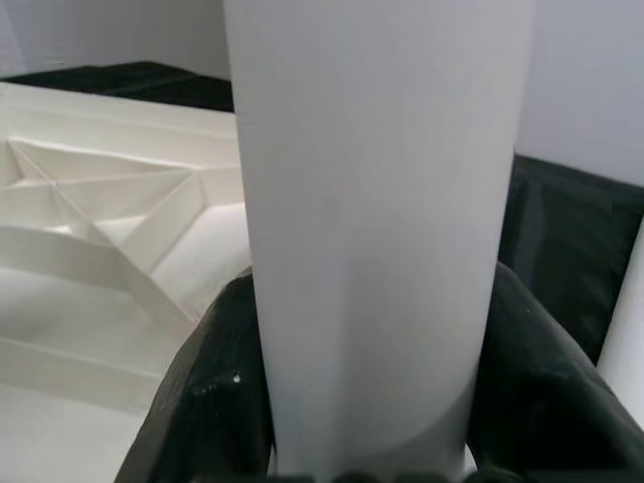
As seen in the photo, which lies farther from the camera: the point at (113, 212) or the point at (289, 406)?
the point at (113, 212)

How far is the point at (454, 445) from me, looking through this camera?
around 6.5 centimetres

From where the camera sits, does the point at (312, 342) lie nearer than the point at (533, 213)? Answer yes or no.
yes

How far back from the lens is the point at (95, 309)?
around 22.7 centimetres

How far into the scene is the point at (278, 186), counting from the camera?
around 5.4 centimetres

